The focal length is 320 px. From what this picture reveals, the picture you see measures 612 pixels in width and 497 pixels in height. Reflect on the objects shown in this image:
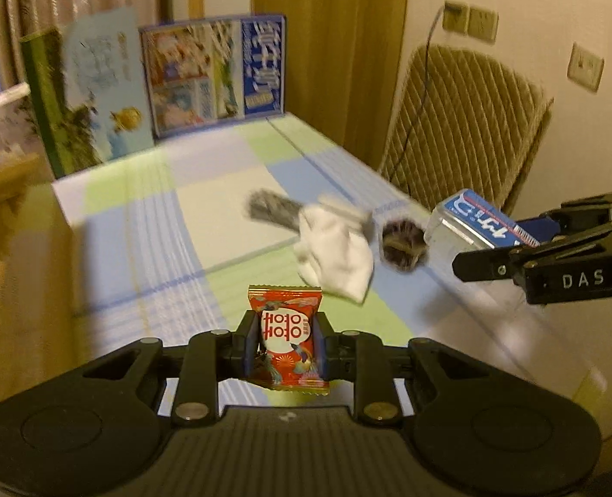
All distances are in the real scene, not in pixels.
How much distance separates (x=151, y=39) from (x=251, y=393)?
0.564 metres

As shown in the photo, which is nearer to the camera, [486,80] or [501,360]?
[501,360]

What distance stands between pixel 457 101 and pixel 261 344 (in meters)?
0.828

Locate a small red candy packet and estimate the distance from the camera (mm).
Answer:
(288,338), 136 mm

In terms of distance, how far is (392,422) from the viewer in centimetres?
5.9

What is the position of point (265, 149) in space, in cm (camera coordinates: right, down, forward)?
(-7.0, -17.3, 54.6)

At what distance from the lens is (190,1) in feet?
2.503

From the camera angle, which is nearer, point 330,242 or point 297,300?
point 297,300

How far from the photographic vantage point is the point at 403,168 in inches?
37.14

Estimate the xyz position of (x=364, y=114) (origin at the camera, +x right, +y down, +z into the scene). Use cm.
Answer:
(18.8, -42.0, 94.5)

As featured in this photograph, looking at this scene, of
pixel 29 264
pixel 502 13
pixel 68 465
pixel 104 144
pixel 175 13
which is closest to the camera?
pixel 68 465

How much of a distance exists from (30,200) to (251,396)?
0.893 feet

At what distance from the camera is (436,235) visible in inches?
7.64

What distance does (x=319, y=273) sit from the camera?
31.5cm

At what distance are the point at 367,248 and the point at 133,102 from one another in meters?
0.453

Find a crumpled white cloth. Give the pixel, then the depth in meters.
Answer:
(336,248), 0.317 meters

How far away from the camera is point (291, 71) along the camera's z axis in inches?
27.92

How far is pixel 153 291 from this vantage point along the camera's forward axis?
1.018 feet

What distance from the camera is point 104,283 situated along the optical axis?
310 millimetres
